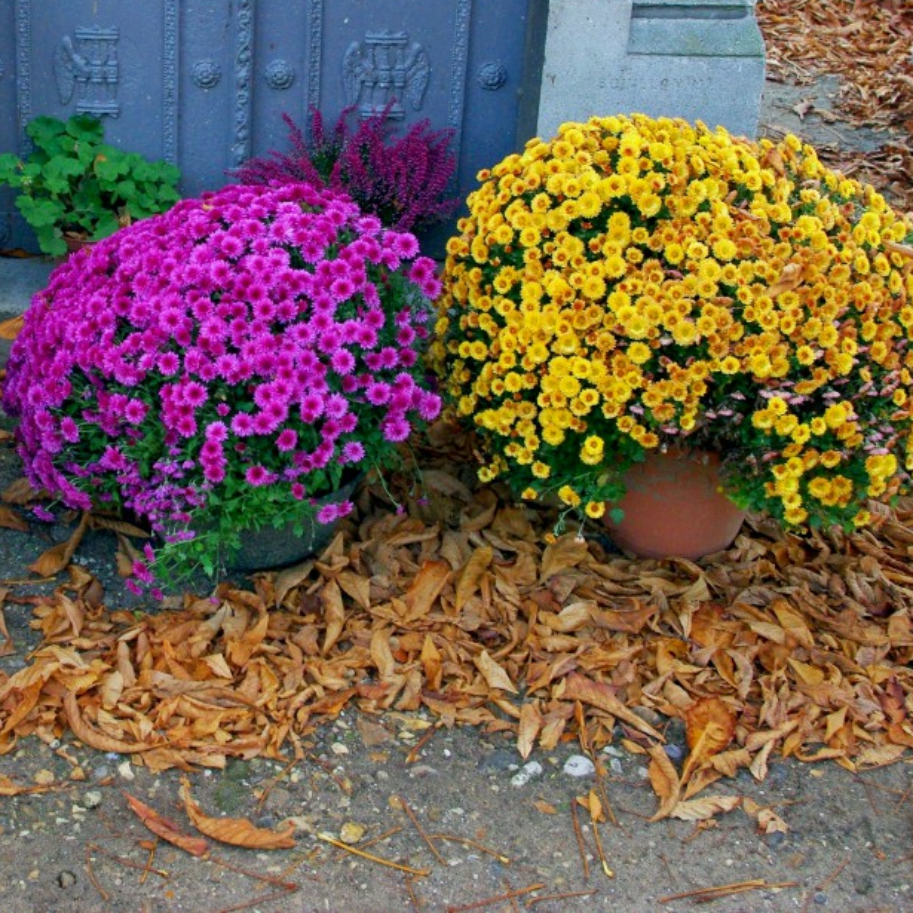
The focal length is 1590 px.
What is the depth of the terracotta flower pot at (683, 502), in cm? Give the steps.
Endpoints: (607, 517), (744, 516)
Actual span: about 33.7 cm
Span in the image = sqrt((744 - 607)^2 + (517 - 516)^2) = 137 px
Depth = focal length * actual span / span in the image = 1590 * 33.7 / 137 = 391.1 cm
